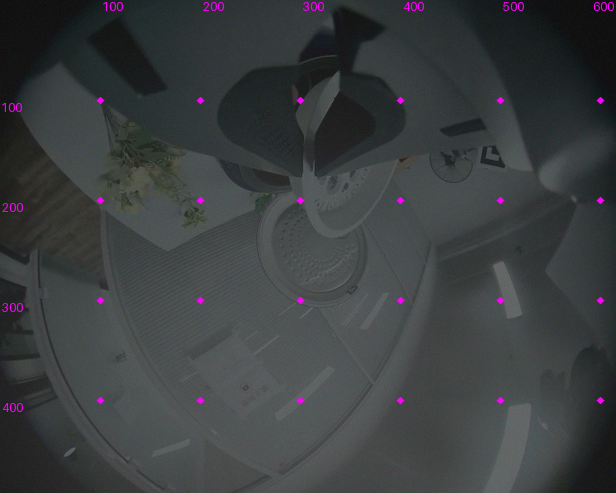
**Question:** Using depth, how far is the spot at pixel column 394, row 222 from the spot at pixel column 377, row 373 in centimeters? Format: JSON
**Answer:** {"value_cm": 200}

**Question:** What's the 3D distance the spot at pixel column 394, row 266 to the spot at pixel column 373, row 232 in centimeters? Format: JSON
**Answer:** {"value_cm": 50}

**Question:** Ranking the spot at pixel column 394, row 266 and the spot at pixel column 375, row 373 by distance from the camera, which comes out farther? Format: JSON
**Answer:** {"value": "spot at pixel column 394, row 266"}

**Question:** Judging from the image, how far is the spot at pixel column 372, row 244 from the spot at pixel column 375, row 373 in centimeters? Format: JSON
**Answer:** {"value_cm": 132}

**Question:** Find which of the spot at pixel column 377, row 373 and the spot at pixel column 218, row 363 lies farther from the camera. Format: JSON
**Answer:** {"value": "spot at pixel column 377, row 373"}

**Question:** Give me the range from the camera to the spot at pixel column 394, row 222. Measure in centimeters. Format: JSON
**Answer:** {"value_cm": 209}

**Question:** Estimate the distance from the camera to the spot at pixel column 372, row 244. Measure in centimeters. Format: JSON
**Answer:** {"value_cm": 159}

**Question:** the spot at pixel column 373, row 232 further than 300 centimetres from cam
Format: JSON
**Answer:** {"value": false}

